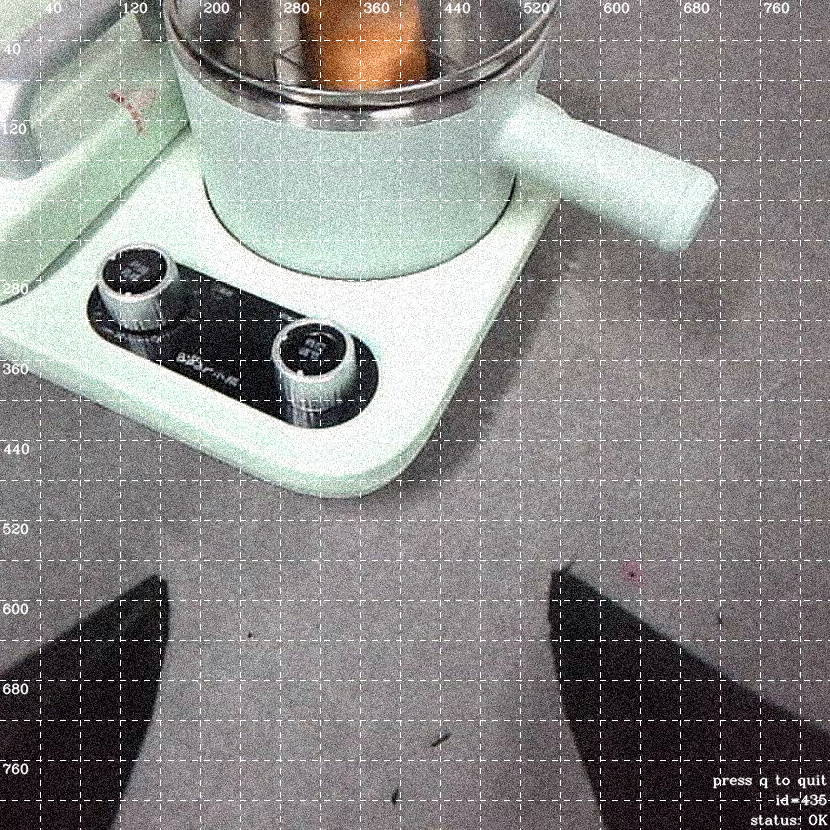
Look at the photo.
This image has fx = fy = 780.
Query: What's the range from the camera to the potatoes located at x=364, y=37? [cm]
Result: About 31.6 centimeters.
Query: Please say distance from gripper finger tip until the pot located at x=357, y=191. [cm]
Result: About 21.5 centimeters.
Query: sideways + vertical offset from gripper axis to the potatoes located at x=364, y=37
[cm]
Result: 0.3 centimeters right and 9.9 centimeters up.
